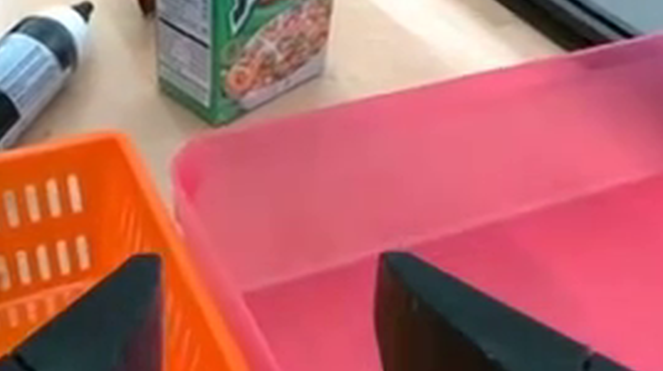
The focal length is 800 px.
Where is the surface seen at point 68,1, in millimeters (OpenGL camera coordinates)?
(-147, 103, -428)

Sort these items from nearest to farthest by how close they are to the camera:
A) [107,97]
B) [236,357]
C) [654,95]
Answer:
1. [236,357]
2. [654,95]
3. [107,97]

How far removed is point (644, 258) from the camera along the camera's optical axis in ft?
1.051

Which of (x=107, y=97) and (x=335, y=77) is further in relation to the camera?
(x=335, y=77)

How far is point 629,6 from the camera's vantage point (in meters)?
2.254

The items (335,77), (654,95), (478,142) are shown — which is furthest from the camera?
(335,77)

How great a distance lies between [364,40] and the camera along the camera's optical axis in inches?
16.67

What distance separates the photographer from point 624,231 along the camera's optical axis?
331 mm

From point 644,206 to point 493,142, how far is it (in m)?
0.080

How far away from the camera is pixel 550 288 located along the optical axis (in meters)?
0.304

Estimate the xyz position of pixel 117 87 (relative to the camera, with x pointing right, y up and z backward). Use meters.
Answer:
(-0.102, 0.047, -0.371)

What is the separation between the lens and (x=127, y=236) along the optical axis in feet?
0.819

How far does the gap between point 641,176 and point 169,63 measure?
0.670 ft

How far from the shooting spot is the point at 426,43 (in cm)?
42.9

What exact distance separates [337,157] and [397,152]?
0.023 meters

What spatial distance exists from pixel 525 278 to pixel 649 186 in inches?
3.20

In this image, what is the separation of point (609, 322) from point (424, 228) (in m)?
0.069

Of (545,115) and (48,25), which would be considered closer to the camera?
(545,115)

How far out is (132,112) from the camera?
1.172ft

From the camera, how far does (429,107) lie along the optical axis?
275mm

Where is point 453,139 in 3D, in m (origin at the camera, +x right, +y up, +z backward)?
(0.041, 0.016, -0.290)

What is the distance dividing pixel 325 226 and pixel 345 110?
47 millimetres

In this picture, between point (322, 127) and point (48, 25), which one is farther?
point (48, 25)
